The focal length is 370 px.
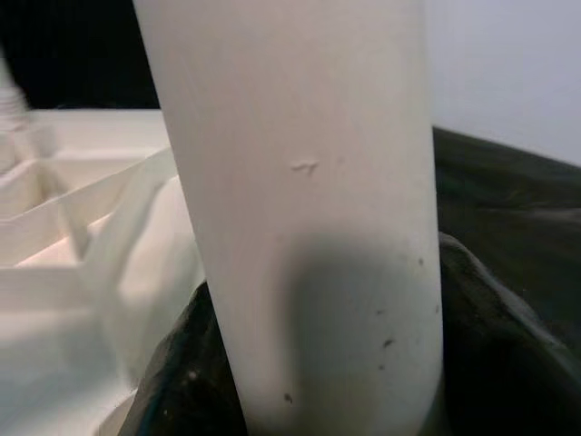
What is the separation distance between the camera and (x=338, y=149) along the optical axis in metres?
0.052

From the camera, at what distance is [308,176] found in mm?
52

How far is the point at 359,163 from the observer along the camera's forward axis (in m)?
0.053

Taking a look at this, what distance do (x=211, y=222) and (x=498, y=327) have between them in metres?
0.047

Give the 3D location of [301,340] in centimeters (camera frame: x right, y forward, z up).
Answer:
(0.2, 5.4, -1.9)

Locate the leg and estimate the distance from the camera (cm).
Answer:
(300, 218), 5.3 cm

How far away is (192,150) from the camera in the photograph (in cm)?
5.5

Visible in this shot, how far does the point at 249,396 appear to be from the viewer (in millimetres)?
60

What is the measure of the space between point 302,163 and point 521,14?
1.371ft

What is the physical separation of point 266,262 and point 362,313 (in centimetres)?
1.6

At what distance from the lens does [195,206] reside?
5.8cm

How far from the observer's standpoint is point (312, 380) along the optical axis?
55mm

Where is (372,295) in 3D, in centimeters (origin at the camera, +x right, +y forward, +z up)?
(1.2, 5.4, -1.2)

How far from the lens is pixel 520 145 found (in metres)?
0.397

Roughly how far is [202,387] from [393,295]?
0.105 ft
